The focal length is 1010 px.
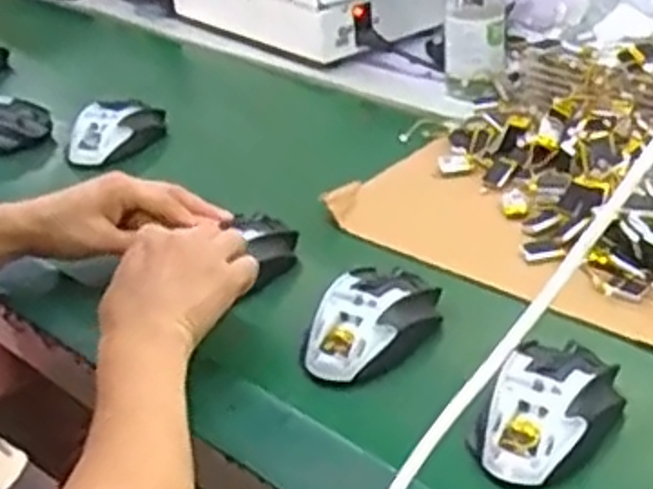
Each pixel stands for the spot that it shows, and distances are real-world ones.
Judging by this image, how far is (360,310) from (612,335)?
0.564 feet

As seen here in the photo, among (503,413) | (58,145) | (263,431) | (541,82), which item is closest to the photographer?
(503,413)

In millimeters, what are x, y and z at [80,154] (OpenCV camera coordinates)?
(-233, -87, 993)

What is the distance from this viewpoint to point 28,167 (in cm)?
103.7

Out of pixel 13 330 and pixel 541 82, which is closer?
pixel 13 330

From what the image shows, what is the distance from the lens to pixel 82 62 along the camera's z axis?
1418 millimetres

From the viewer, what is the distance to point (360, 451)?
2.082 ft

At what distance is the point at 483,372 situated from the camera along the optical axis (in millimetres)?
517

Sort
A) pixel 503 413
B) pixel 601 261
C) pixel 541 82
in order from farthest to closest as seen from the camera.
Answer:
pixel 541 82, pixel 601 261, pixel 503 413

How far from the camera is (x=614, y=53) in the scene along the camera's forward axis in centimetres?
89.0

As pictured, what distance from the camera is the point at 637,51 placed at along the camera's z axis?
87.6 cm

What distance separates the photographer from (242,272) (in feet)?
2.246

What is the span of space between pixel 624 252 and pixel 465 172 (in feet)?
0.616

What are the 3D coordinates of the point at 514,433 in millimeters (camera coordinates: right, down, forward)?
(108, 109, 581)

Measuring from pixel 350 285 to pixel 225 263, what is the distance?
0.089 metres

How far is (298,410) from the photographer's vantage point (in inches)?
25.86

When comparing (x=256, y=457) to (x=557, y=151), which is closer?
(x=256, y=457)

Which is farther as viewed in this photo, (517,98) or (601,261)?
(517,98)

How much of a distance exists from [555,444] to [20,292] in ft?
1.489

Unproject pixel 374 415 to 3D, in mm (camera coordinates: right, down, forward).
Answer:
(32, 112, 670)

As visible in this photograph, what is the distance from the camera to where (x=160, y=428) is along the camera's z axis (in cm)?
57.2

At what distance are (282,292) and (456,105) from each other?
32.5 cm

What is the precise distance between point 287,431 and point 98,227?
0.748 feet
